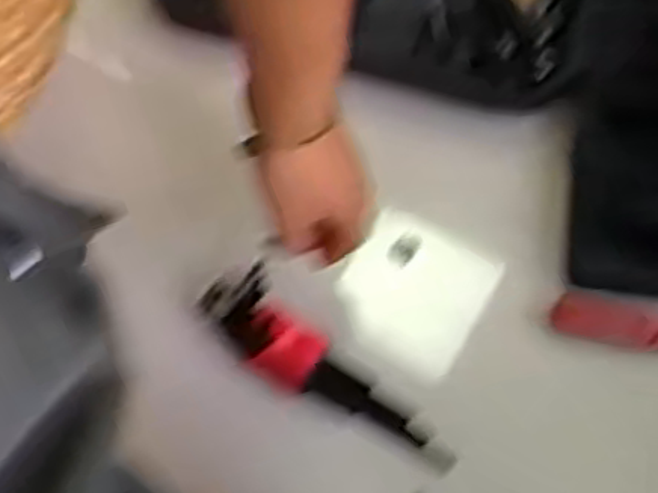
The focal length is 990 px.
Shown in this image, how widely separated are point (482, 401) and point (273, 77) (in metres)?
0.339

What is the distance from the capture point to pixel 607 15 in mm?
729

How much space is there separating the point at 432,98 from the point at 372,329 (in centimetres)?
18.3

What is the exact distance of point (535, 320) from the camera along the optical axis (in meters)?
0.689

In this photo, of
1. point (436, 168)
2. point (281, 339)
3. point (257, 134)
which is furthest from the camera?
point (436, 168)

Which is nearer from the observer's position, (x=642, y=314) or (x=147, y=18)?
(x=642, y=314)

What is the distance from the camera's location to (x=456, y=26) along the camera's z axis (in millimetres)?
736

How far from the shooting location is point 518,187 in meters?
0.676

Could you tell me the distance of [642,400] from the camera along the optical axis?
66.1 centimetres

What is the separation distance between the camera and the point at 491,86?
27.28 inches

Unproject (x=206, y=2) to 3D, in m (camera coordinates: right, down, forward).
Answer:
(-0.093, -0.185, 0.747)

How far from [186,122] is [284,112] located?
32.0cm

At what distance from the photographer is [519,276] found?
688 mm

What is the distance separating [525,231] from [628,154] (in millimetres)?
84

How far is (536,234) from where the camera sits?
2.219 ft

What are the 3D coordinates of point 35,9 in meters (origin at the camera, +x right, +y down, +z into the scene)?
(-0.143, -0.116, 0.478)

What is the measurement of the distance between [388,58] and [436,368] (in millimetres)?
234

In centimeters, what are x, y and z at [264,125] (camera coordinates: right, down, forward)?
(-3.2, -6.1, 50.0)

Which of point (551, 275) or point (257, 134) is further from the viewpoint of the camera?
point (551, 275)

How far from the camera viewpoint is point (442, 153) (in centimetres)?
70.5

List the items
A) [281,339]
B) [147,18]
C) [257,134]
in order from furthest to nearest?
[147,18] > [281,339] > [257,134]

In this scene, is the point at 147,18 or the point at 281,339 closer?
the point at 281,339

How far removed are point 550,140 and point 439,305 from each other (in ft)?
0.477
